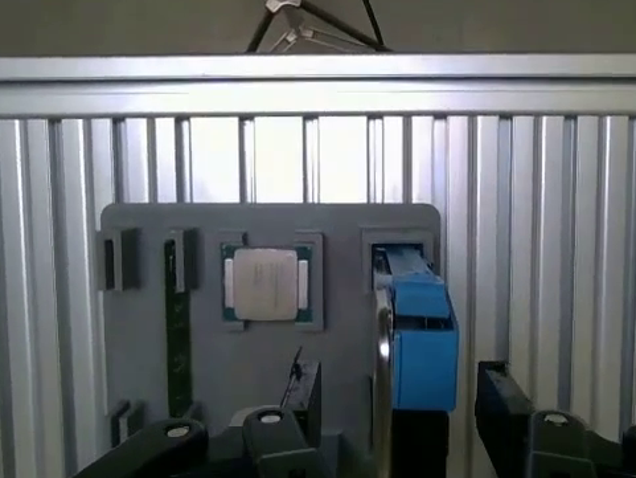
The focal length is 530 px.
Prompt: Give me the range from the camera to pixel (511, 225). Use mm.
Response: 315 millimeters

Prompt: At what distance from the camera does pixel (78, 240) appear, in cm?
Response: 33.5 centimeters

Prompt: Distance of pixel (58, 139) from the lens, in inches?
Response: 13.2 inches

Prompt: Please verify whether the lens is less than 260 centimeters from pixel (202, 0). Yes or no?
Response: yes

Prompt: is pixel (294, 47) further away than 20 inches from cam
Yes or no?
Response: yes

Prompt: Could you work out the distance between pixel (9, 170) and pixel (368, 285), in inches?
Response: 9.1 inches

